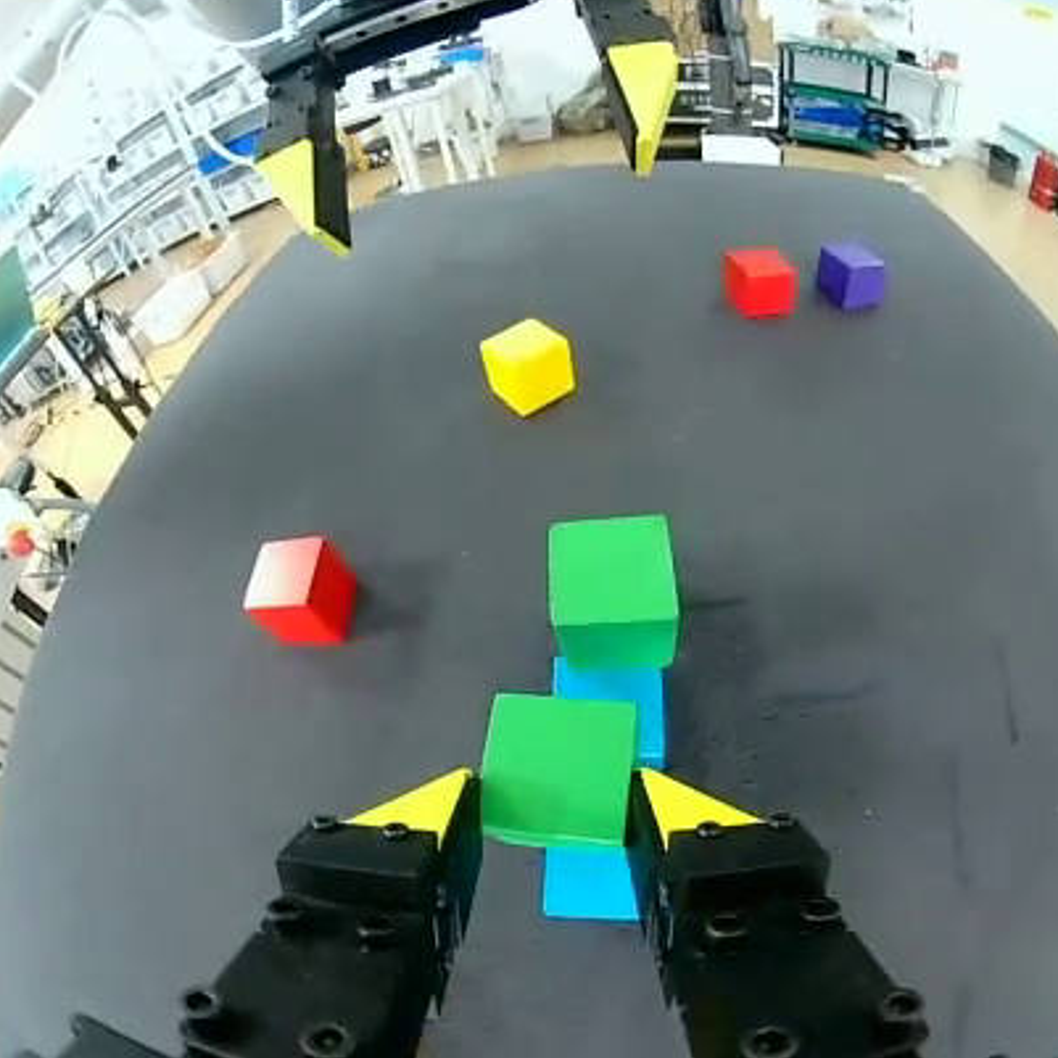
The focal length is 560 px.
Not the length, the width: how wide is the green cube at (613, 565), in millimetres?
30

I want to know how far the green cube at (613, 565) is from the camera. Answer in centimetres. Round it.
14

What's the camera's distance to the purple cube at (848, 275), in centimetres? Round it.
26

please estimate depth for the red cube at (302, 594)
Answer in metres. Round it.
0.18

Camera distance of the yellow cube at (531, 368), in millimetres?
238

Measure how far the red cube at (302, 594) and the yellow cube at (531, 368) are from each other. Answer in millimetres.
139

